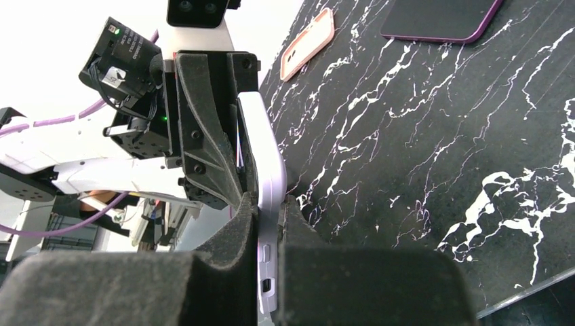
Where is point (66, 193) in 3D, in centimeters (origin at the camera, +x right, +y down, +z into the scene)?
(-35.0, 4.4, 45.9)

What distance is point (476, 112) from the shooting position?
0.866 feet

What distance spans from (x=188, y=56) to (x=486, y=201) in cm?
25.8

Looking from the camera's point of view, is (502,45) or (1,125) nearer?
(502,45)

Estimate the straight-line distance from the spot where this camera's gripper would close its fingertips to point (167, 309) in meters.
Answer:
0.113

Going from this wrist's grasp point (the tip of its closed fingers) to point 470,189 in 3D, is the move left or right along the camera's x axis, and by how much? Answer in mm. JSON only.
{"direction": "right", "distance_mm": 165}

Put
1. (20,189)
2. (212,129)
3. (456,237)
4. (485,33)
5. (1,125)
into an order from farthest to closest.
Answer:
(20,189)
(1,125)
(485,33)
(456,237)
(212,129)

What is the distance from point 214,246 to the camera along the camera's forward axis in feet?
0.267

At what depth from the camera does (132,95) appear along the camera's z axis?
0.282 meters

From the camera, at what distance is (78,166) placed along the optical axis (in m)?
0.434

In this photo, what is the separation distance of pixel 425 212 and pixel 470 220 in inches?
1.63

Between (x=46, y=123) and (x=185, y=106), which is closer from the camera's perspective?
(x=185, y=106)

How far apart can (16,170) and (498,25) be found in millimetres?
594

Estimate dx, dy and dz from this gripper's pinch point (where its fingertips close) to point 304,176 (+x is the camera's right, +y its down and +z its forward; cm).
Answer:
(3.3, -0.1, 31.3)

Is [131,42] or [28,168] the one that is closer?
[131,42]

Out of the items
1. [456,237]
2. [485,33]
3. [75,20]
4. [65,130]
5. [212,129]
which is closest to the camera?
[212,129]

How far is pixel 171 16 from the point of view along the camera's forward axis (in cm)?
20.9

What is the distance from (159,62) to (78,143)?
19.0 centimetres

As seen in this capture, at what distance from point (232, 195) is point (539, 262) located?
217mm

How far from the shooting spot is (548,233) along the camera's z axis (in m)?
0.200

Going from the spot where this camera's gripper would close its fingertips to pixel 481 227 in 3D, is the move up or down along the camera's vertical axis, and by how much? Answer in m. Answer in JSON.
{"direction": "down", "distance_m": 0.032}

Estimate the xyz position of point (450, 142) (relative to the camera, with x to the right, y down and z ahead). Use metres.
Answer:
(0.154, -0.022, 0.277)

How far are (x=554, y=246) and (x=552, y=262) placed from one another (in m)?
0.010

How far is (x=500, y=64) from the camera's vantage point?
0.258 metres

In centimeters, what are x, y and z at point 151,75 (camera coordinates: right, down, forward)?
(-12.6, -8.3, 27.0)

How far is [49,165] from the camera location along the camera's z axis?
0.402 meters

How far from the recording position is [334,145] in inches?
16.59
